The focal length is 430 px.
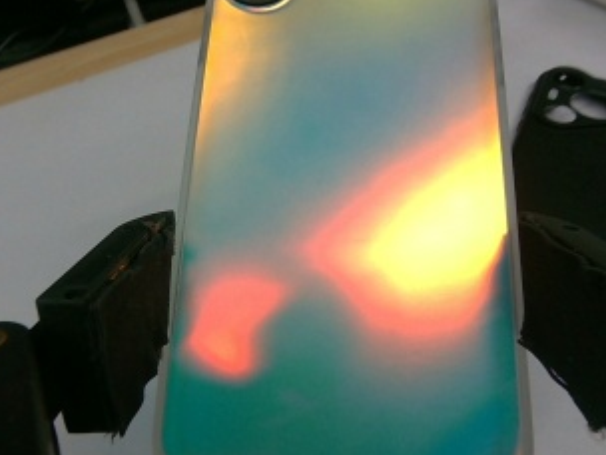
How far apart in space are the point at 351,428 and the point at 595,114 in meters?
0.262

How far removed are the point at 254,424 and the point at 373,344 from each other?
0.026 m

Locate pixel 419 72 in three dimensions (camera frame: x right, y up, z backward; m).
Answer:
(0.024, 0.031, -0.087)

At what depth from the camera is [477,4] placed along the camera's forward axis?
92 millimetres

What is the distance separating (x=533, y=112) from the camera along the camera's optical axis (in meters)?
0.252

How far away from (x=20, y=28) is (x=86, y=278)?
1951 mm

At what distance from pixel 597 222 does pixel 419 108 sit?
0.168 meters

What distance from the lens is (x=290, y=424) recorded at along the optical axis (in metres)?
0.078

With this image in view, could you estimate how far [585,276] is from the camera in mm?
70

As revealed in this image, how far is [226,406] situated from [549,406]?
14.6 centimetres

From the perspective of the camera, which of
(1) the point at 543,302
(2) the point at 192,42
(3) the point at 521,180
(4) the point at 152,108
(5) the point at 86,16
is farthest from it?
(5) the point at 86,16

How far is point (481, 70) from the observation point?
8.8 centimetres

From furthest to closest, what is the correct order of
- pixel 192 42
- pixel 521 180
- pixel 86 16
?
pixel 86 16 → pixel 192 42 → pixel 521 180

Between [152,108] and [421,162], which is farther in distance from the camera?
[152,108]

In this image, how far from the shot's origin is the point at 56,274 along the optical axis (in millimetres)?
218

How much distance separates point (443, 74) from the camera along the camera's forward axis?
8.7 cm

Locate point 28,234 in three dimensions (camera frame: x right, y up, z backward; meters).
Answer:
(-0.150, -0.004, -0.234)

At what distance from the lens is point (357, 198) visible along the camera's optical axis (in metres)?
0.081

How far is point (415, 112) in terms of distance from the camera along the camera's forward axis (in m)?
0.085

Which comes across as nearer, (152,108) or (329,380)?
(329,380)

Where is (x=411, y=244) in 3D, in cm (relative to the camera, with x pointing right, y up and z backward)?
(2.0, -0.3, -8.1)

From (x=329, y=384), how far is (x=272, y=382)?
0.41 inches
